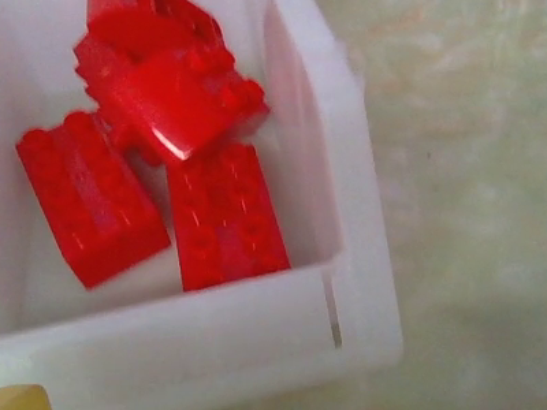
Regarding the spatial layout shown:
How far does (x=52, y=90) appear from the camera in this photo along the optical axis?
245 millimetres

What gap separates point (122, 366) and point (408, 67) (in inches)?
7.09

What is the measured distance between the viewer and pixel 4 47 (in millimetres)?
213

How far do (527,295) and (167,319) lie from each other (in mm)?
111

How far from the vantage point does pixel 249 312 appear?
12.5cm

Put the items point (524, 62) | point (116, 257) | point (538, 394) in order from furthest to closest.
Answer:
point (524, 62) → point (116, 257) → point (538, 394)

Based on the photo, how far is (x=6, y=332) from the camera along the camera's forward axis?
167 mm

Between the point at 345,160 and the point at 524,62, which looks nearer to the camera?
the point at 345,160

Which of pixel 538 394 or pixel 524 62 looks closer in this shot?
pixel 538 394

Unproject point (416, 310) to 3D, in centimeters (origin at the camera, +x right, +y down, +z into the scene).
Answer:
(4.5, 3.3, 16.5)

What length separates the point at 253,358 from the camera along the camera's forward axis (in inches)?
4.94

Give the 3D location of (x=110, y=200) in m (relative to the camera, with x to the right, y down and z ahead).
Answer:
(-0.053, -0.002, 0.178)

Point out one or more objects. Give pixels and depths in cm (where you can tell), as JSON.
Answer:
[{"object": "white wall", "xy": [316, 319], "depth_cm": 12.6}, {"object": "red legos", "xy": [159, 153]}]

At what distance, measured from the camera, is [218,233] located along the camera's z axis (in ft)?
0.540

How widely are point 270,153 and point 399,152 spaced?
5.1 cm

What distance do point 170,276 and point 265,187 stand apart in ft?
0.145

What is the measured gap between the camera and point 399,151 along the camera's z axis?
208mm

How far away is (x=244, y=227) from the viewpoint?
0.162 metres
